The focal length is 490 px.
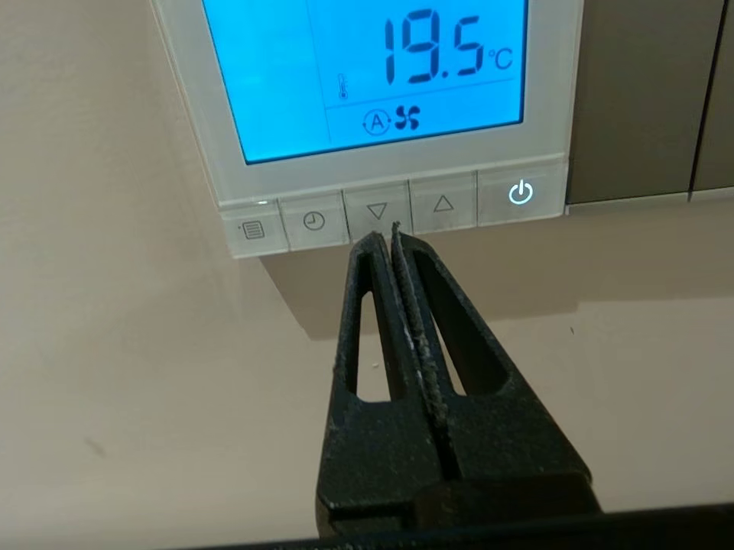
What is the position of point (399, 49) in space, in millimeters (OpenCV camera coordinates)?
(6, -46, 101)

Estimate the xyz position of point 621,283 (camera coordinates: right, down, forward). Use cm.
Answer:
(7.6, 0.2, 15.3)

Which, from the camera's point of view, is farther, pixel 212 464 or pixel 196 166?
pixel 212 464

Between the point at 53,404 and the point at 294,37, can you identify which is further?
the point at 53,404

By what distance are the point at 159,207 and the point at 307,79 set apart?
5.9 centimetres

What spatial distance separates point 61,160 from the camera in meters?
0.12

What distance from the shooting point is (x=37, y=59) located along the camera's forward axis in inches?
4.43

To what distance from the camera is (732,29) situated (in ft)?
0.34

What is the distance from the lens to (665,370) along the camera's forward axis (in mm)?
172

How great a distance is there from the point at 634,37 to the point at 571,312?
8.2 cm

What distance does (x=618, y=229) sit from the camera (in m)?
0.14

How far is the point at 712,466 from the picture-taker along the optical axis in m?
0.20

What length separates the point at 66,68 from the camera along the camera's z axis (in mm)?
114

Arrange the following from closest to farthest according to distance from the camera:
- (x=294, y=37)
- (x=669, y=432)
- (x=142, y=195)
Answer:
(x=294, y=37), (x=142, y=195), (x=669, y=432)

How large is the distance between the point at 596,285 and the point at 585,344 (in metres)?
0.02

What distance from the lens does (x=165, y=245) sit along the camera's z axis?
0.14 meters

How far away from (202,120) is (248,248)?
0.03 meters
